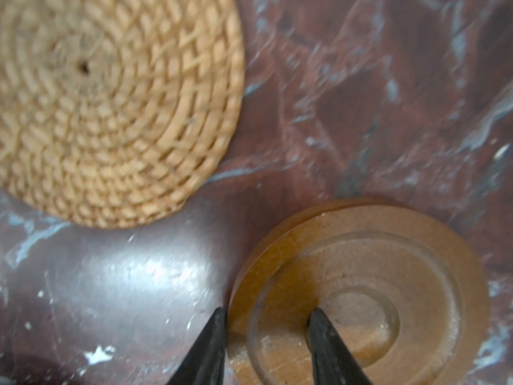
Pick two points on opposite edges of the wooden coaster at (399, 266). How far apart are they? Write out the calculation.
Actual span ≈ 10.3 cm
Edges: (233, 291), (488, 291)
Span in the image = 488 − 233 = 255 px
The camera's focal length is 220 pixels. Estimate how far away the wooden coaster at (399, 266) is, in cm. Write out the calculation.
Depth = focal length × actual span / span in the image = 220 × 10.3 / 255 = 8.9 cm
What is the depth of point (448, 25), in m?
0.074
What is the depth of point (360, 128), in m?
0.081
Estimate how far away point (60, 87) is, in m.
0.072
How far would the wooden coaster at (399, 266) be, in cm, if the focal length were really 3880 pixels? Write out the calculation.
Depth = focal length × actual span / span in the image = 3880 × 10.3 / 255 = 156.7 cm
